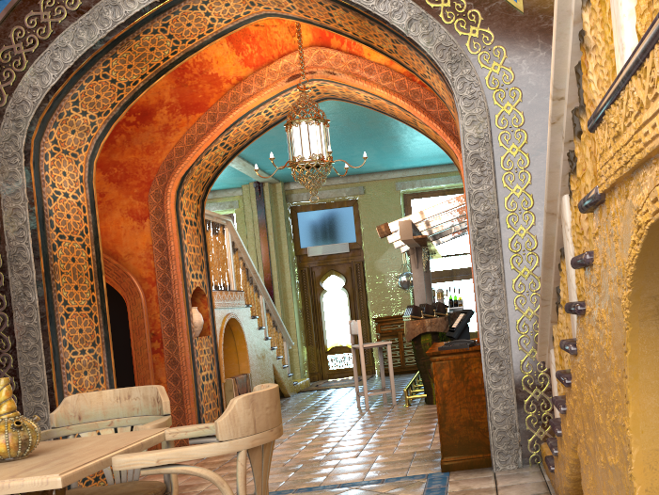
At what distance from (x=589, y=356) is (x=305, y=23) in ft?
19.1

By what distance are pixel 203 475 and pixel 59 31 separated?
5.26 m

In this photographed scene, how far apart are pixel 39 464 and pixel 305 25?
24.9ft

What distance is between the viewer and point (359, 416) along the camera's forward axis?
11044mm

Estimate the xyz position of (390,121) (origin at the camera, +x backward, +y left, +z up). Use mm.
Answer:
(-13209, -971, 2019)

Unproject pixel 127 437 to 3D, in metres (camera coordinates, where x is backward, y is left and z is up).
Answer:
(-3.77, 0.88, -0.86)

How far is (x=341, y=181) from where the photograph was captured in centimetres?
1797

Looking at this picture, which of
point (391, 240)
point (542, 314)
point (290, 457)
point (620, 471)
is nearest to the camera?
point (620, 471)

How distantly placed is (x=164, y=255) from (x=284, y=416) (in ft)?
10.9

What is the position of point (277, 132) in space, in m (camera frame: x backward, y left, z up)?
(-13.35, 0.81, 1.81)

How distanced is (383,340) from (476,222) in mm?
10754

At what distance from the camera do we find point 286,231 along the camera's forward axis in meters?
17.8

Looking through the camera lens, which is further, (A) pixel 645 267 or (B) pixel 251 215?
(B) pixel 251 215

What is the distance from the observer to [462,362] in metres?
6.65

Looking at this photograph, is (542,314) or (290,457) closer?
(542,314)

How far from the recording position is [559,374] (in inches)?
161

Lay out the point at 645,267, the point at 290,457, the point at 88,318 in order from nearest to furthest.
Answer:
the point at 645,267
the point at 88,318
the point at 290,457

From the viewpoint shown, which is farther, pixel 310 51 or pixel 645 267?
pixel 310 51

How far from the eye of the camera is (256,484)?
3329 millimetres

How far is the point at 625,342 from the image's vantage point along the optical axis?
218 centimetres

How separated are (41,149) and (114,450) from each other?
469 centimetres

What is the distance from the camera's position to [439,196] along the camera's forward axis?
17770 millimetres

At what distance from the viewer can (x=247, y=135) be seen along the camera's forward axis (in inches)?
441
